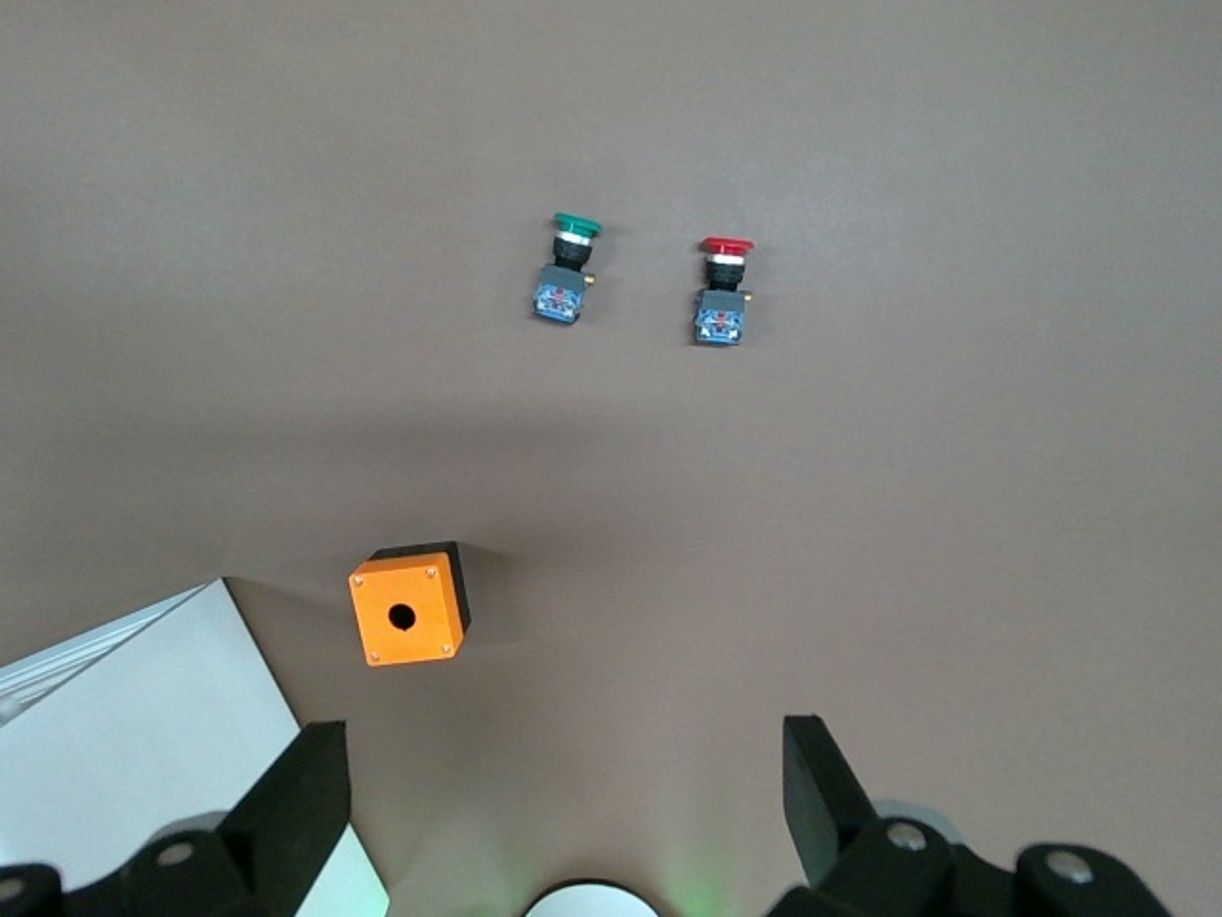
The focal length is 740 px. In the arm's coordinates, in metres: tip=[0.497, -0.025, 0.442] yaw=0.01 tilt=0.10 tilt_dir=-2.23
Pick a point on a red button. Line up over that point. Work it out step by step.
Red button: pixel (724, 289)
Where the gripper would land: (630, 428)
Error right in the picture ≈ 0.073 m
Error up in the picture ≈ 0.109 m
Picture right, in the arm's axes = (cos(yaw), sin(yaw)) = (cos(0.01), sin(0.01)) = (1.000, 0.010)
Picture up, in the arm's axes = (-sin(yaw), cos(yaw)) = (-0.010, 1.000)
Move = error right · picture right + error up · picture up = 0.073 · (1.000, 0.010) + 0.109 · (-0.010, 1.000) = (0.072, 0.110) m
Target = tip + move = (0.497, -0.025) + (0.072, 0.110) = (0.569, 0.085) m
Length of the move = √(0.072² + 0.110²) = 0.131 m
Lined up to begin with (within 0.02 m)? 0.131 ≥ 0.02, so no
